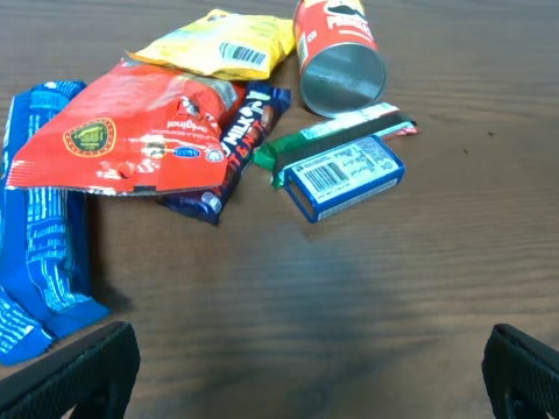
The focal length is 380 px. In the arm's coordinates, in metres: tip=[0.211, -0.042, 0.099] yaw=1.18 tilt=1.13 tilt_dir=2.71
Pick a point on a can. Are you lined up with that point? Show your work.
Can: at (342, 64)
Going straight down, the gripper lands: below the image
Gap right in the image ≈ 0.030 m
Gap up in the image ≈ 0.229 m
Image right, in the arm's axes = (cos(yaw), sin(yaw)) = (cos(1.18), sin(1.18)) = (0.381, 0.925)
Image up, in the arm's axes = (-sin(yaw), cos(yaw)) = (-0.925, 0.381)
Move = gap right * image right + gap up * image up = 0.030 * (0.381, 0.925) + 0.229 * (-0.925, 0.381) = (-0.200, 0.115) m
New position = tip + move = (0.211, -0.042) + (-0.200, 0.115) = (0.011, 0.073) m
Length of the move = sqrt((-0.200)^2 + 0.115^2) = 0.231 m
Lined up (within 0.02 m)? 0.231 >= 0.02, so no
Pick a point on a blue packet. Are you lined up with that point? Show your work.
Blue packet: at (42, 306)
Going straight down, the gripper lands: below the image
Gap right in the image ≈ -0.117 m
Gap up in the image ≈ 0.039 m
Image right, in the arm's axes = (cos(yaw), sin(yaw)) = (cos(1.18), sin(1.18)) = (0.381, 0.925)
Image up, in the arm's axes = (-sin(yaw), cos(yaw)) = (-0.925, 0.381)
Move = gap right * image right + gap up * image up = -0.117 * (0.381, 0.925) + 0.039 * (-0.925, 0.381) = (-0.081, -0.093) m
New position = tip + move = (0.211, -0.042) + (-0.081, -0.093) = (0.130, -0.135) m
Length of the move = sqrt((-0.081)^2 + (-0.093)^2) = 0.123 m
Lined up (within 0.02 m)? 0.123 >= 0.02, so no
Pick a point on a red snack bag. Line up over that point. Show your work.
Red snack bag: at (131, 141)
Going straight down, the gripper lands: below the image
Gap right in the image ≈ -0.096 m
Gap up in the image ≈ 0.130 m
Image right, in the arm's axes = (cos(yaw), sin(yaw)) = (cos(1.18), sin(1.18)) = (0.381, 0.925)
Image up, in the arm's axes = (-sin(yaw), cos(yaw)) = (-0.925, 0.381)
Move = gap right * image right + gap up * image up = -0.096 * (0.381, 0.925) + 0.130 * (-0.925, 0.381) = (-0.157, -0.039) m
New position = tip + move = (0.211, -0.042) + (-0.157, -0.039) = (0.054, -0.081) m
Length of the move = sqrt((-0.157)^2 + (-0.039)^2) = 0.162 m
Lined up already (within 0.02 m)? 0.162 >= 0.02, so no
